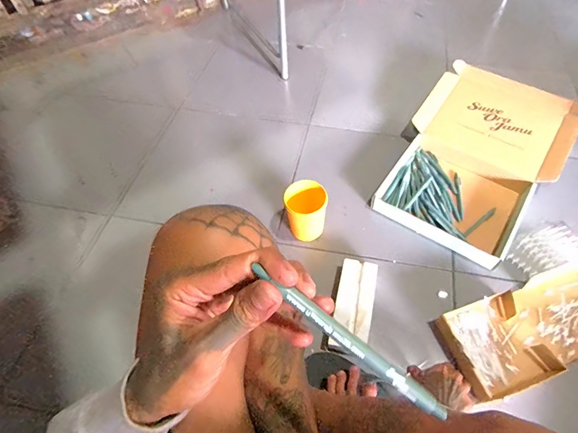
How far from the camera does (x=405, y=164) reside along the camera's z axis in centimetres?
84.7

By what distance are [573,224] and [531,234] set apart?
0.096 m

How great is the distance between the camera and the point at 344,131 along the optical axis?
3.152ft

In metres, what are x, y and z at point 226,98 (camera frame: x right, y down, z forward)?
(-0.167, -0.326, 0.979)

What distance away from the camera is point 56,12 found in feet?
3.961

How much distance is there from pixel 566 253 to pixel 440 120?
0.433 metres

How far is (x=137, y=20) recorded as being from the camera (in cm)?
128.2

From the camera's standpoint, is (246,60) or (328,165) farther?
(246,60)

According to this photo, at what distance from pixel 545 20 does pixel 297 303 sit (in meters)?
1.886

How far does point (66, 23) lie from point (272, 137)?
0.798 m

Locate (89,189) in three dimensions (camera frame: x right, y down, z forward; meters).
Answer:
(-0.452, -0.063, 0.846)

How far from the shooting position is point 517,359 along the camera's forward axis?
60.8cm

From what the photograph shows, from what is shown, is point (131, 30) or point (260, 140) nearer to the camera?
point (260, 140)

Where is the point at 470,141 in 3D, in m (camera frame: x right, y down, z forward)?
(0.469, -0.194, 0.850)

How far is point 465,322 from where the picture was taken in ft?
2.110

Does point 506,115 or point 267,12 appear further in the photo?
point 267,12

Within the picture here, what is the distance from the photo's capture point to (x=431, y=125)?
87.8 cm

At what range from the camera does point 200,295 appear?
223 millimetres

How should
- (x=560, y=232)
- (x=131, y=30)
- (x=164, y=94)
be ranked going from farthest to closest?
(x=131, y=30), (x=164, y=94), (x=560, y=232)

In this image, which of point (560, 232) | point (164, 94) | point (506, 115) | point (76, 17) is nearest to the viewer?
point (560, 232)

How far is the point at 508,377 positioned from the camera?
1.951ft

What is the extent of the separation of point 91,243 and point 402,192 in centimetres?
71.5

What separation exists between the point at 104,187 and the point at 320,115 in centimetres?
58.7
